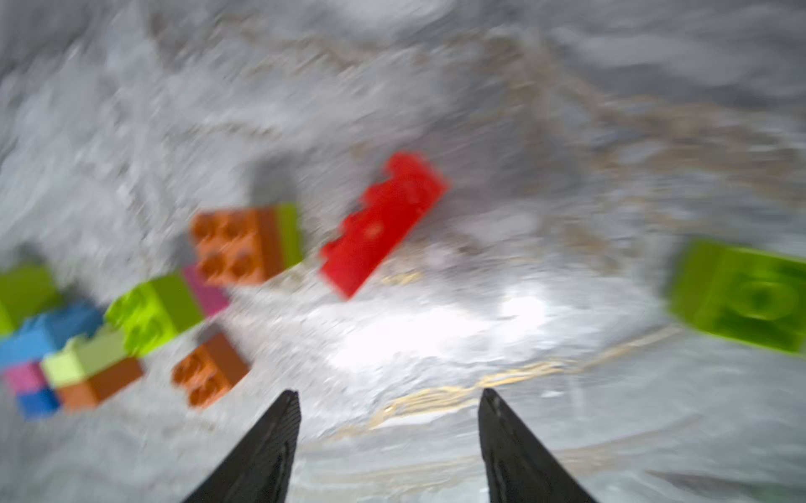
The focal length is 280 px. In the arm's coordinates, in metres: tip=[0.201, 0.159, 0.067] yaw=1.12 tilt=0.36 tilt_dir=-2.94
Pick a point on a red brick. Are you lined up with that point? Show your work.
Red brick: at (383, 223)
Going straight down, the gripper lands at: (417, 324)
Offset right in the image ≈ -0.011 m
Offset up in the image ≈ 0.055 m
Image right, in the arm's axes = (cos(yaw), sin(yaw)) = (cos(1.12), sin(1.12)) = (0.436, 0.900)
Image up, in the arm's axes = (-sin(yaw), cos(yaw)) = (-0.900, 0.436)
Move = offset right × image right + offset up × image up = -0.011 × (0.436, 0.900) + 0.055 × (-0.900, 0.436) = (-0.054, 0.014) m
Target = tip + move = (0.201, 0.159) + (-0.054, 0.014) = (0.147, 0.173) m
Length of the move = √((-0.054)² + 0.014²) = 0.056 m
Lined up (within 0.02 m)? 0.056 ≥ 0.02, so no
